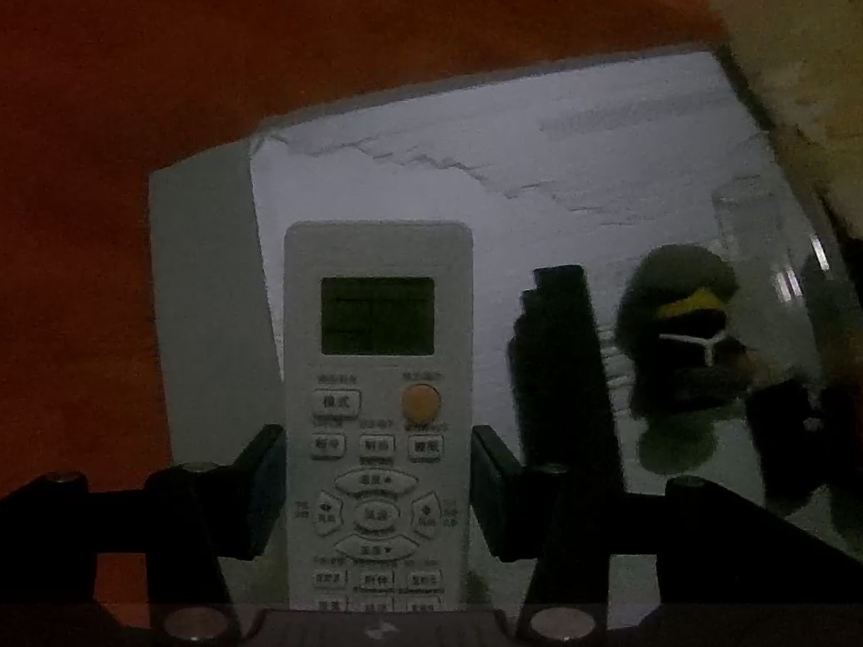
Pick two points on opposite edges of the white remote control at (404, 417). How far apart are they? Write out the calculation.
Actual size ≈ 4.0 cm
Edges: (285, 417), (471, 417)
Size in pixels = 471 − 285 = 186 px
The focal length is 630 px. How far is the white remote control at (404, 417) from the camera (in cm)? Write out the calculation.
Depth = focal length × actual size ÷ size in pixels = 630 × 4.0 ÷ 186 = 13.5 cm
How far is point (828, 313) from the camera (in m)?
0.19
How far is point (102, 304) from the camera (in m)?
0.23
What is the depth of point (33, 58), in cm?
26.8
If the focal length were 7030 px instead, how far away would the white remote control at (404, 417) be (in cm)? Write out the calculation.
Depth = focal length × actual size ÷ size in pixels = 7030 × 4.0 ÷ 186 = 151.2 cm
